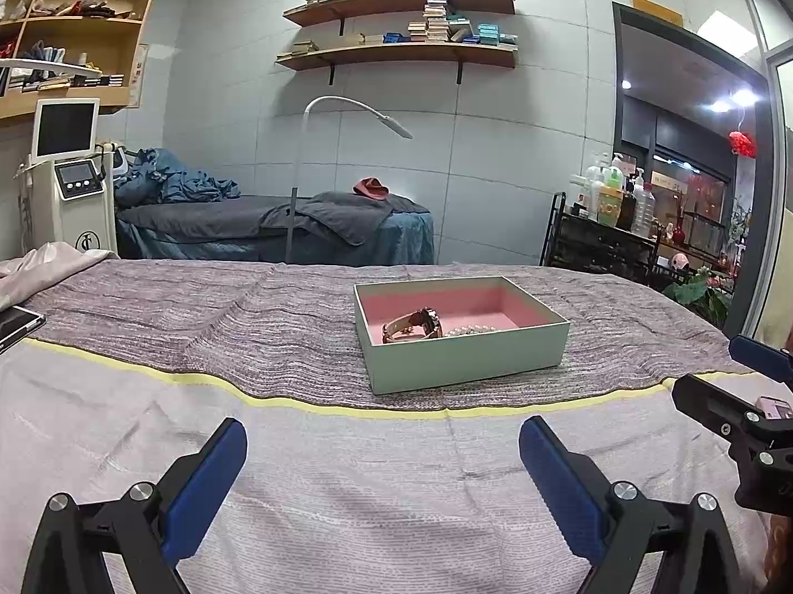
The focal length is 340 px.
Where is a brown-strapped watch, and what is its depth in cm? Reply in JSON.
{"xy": [426, 317], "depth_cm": 35.4}
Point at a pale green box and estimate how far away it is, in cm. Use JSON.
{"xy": [451, 360], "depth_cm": 28.4}
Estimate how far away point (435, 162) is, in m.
1.433
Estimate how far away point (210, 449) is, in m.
0.084
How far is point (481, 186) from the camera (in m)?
1.391
